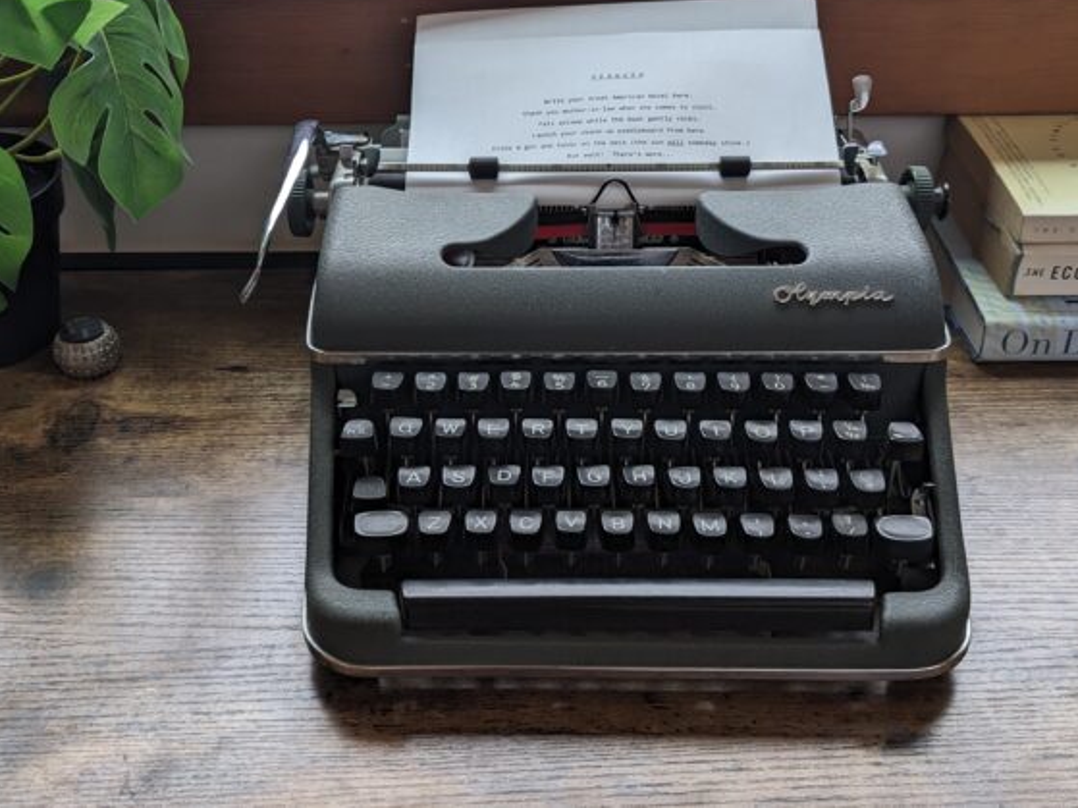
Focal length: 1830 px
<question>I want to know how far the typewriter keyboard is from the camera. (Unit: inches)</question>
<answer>35.6</answer>
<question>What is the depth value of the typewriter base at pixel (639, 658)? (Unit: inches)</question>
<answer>34.2</answer>
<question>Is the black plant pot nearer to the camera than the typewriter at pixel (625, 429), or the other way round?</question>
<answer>typewriter</answer>
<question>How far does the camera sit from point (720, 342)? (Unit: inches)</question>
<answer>36.0</answer>
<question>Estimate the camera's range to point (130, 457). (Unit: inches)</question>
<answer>39.9</answer>
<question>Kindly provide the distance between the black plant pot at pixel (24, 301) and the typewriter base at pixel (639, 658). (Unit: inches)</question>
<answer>17.3</answer>
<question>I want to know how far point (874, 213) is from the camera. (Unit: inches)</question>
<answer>37.9</answer>
